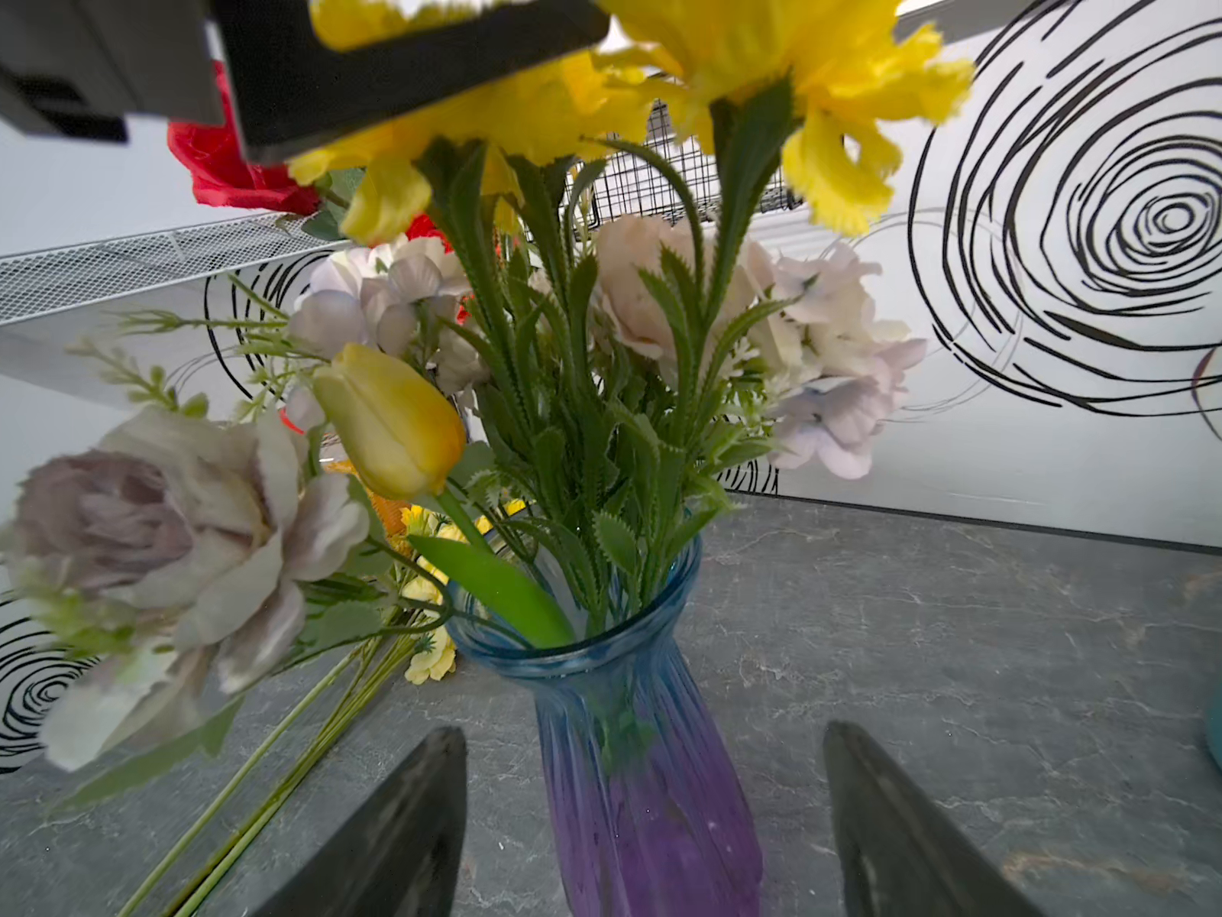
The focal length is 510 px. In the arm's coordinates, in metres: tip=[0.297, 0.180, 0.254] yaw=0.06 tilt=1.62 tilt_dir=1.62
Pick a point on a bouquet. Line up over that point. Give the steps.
Bouquet: at (638, 354)
Going straight down, the gripper lands: below the image
Gap right in the image ≈ 0.005 m
Gap up in the image ≈ 0.083 m
Image right, in the arm's axes = (cos(yaw), sin(yaw)) = (cos(0.06), sin(0.06)) = (0.998, 0.060)
Image up, in the arm's axes = (-sin(yaw), cos(yaw)) = (-0.060, 0.998)
Move = gap right × image right + gap up × image up = 0.005 × (0.998, 0.060) + 0.083 × (-0.060, 0.998) = (0.000, 0.083) m
Target = tip + move = (0.297, 0.180) + (0.000, 0.083) = (0.297, 0.263) m
Length of the move = √(0.000² + 0.083²) = 0.083 m
Lined up before moving (within 0.02 m)? 0.083 ≥ 0.02, so no
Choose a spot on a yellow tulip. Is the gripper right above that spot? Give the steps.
Yellow tulip: at (399, 425)
Going straight down, the gripper lands: below the image
Gap right in the image ≈ -0.062 m
Gap up in the image ≈ 0.066 m
Image right, in the arm's axes = (cos(yaw), sin(yaw)) = (cos(0.06), sin(0.06)) = (0.998, 0.060)
Image up, in the arm's axes = (-sin(yaw), cos(yaw)) = (-0.060, 0.998)
Move = gap right × image right + gap up × image up = -0.062 × (0.998, 0.060) + 0.066 × (-0.060, 0.998) = (-0.066, 0.062) m
Target = tip + move = (0.297, 0.180) + (-0.066, 0.062) = (0.231, 0.242) m
Length of the move = √((-0.066)² + 0.062²) = 0.091 m
Lined up (within 0.02 m)? 0.091 ≥ 0.02, so no
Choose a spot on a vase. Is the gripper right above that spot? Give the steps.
Vase: at (648, 807)
Going straight down, the gripper lands: below the image
Gap right in the image ≈ -0.021 m
Gap up in the image ≈ 0.072 m
Image right, in the arm's axes = (cos(yaw), sin(yaw)) = (cos(0.06), sin(0.06)) = (0.998, 0.060)
Image up, in the arm's axes = (-sin(yaw), cos(yaw)) = (-0.060, 0.998)
Move = gap right × image right + gap up × image up = -0.021 × (0.998, 0.060) + 0.072 × (-0.060, 0.998) = (-0.025, 0.071) m
Target = tip + move = (0.297, 0.180) + (-0.025, 0.071) = (0.272, 0.251) m
Length of the move = √((-0.025)² + 0.071²) = 0.075 m
Lined up (within 0.02 m)? 0.075 ≥ 0.02, so no
